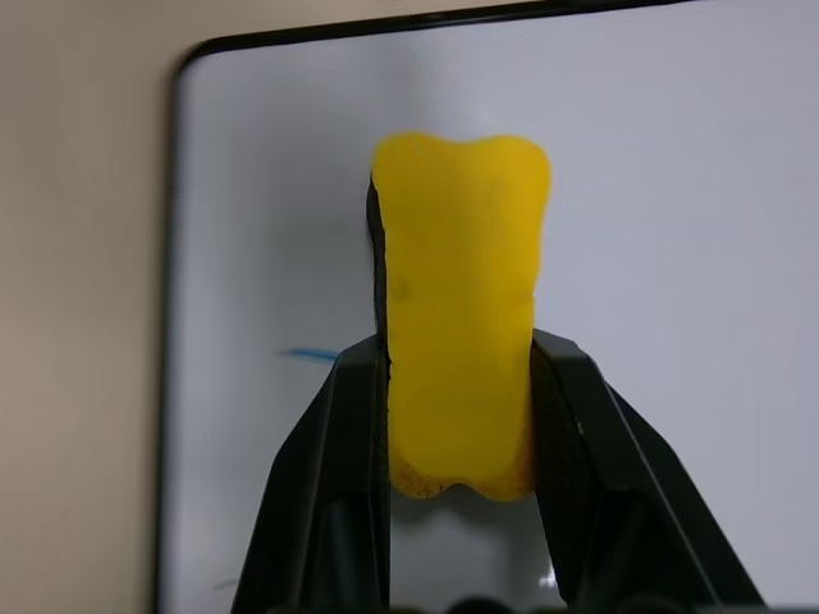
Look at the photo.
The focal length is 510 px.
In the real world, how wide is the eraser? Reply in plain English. The estimated width of the eraser is 1 in.
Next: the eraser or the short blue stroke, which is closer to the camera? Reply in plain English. Depth-wise, of the eraser and the short blue stroke, the nearer is the eraser.
